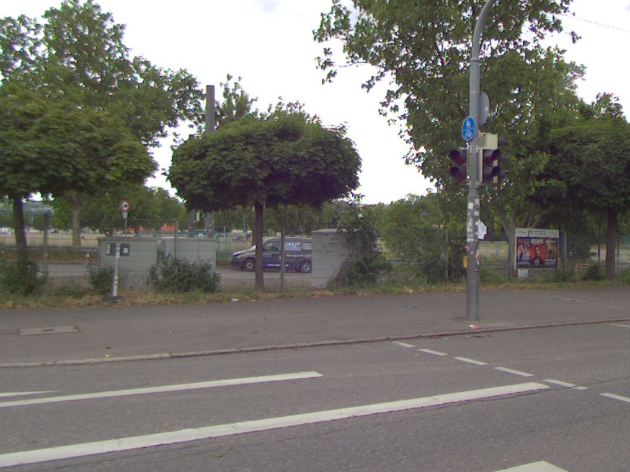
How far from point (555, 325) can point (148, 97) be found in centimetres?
2617

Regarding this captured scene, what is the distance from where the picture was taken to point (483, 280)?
1600cm

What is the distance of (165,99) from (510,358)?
29789mm

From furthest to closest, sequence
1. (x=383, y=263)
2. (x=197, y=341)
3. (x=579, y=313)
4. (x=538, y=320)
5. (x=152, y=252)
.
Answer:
(x=383, y=263) → (x=152, y=252) → (x=579, y=313) → (x=538, y=320) → (x=197, y=341)

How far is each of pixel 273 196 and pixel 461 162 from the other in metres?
4.37

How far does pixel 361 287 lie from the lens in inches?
548

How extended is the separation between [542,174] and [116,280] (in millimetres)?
12327

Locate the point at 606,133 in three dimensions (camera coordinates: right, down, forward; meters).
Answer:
(8.39, -2.84, 17.24)

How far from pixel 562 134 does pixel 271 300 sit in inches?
447

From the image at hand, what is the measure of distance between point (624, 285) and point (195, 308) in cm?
1219

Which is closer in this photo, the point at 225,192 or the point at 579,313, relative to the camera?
the point at 579,313

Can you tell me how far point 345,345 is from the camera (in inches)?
324

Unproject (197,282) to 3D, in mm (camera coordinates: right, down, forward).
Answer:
(-2468, 941, 12996)

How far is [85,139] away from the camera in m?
11.1

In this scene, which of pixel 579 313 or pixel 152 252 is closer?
pixel 579 313

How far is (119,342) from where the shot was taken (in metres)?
7.90

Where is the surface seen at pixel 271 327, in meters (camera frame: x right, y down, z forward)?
(-0.63, 1.30, 8.97)

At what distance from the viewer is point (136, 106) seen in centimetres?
3147

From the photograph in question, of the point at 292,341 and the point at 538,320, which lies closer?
the point at 292,341

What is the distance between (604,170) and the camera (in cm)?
1712

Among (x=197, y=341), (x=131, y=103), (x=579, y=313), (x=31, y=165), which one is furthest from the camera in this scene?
(x=131, y=103)

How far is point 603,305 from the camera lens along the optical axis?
1278cm

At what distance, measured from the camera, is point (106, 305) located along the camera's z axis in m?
10.4
